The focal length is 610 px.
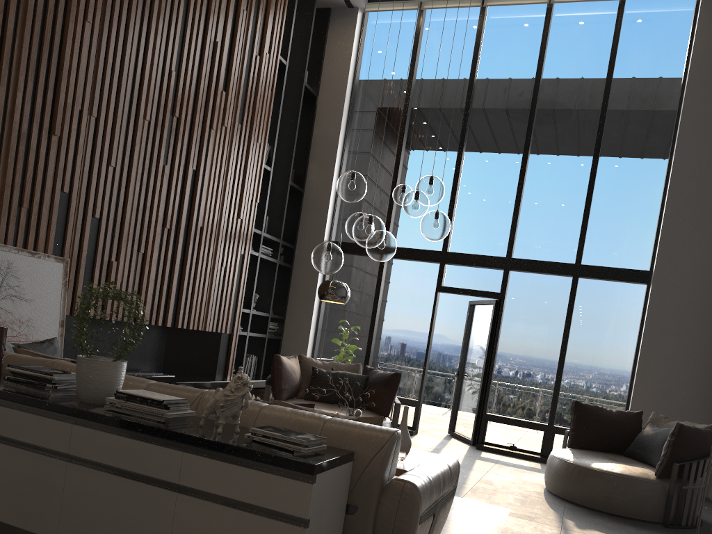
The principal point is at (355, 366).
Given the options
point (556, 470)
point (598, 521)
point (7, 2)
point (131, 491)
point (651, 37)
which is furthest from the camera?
point (651, 37)

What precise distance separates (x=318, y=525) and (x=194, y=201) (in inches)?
188

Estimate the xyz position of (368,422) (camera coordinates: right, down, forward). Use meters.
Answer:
(0.06, 0.26, 2.83)

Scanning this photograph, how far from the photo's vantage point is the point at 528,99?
26.0ft

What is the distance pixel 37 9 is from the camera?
14.1 ft

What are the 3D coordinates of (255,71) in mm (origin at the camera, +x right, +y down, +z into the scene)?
(-1134, -3327, 6868)

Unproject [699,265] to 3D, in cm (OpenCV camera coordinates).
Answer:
(394, -116, 699)

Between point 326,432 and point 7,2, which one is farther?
point 7,2

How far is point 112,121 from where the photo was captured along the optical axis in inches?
201

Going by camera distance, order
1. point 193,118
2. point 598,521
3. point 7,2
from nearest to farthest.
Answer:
point 7,2, point 598,521, point 193,118

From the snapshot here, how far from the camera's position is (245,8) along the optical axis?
257 inches

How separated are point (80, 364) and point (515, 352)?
6201mm

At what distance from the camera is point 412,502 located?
2.52 metres

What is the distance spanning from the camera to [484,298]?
83.8 ft

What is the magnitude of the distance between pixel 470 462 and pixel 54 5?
560 centimetres

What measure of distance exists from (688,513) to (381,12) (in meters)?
7.60

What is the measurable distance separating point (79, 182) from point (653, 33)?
6.88 m

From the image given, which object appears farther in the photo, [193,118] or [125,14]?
[193,118]

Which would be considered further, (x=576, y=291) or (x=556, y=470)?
(x=576, y=291)

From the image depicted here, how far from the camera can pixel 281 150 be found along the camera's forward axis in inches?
329

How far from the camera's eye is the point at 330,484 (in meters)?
2.38

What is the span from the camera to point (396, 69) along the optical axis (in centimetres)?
858

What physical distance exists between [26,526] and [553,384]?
6.48 m
